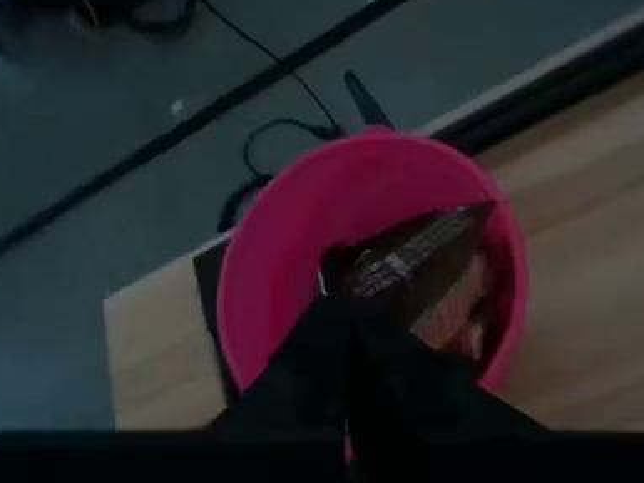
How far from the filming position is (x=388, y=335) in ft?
0.287

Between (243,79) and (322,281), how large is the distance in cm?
147.4

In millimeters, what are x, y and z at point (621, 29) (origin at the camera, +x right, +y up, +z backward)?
(183, 130, -334)

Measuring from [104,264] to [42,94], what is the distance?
3.129 ft

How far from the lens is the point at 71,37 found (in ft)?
7.213

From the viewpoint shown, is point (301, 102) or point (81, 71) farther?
point (81, 71)

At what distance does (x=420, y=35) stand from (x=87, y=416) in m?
1.393

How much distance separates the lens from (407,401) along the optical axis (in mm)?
66

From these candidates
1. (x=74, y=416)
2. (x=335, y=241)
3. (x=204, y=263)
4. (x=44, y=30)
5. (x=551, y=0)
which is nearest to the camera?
(x=335, y=241)

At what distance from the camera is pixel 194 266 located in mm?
420

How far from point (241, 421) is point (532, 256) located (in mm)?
300

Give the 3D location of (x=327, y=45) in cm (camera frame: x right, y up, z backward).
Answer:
(1.3, 57.5, -157.9)

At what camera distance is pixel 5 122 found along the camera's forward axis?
221.0cm

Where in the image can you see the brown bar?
(378,273)

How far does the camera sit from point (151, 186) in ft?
5.572

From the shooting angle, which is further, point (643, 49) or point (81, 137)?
point (81, 137)

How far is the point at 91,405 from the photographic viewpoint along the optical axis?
151.1 cm

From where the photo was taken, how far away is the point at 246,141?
1584 mm

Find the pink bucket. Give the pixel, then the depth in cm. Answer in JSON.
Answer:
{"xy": [261, 259], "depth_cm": 29.2}
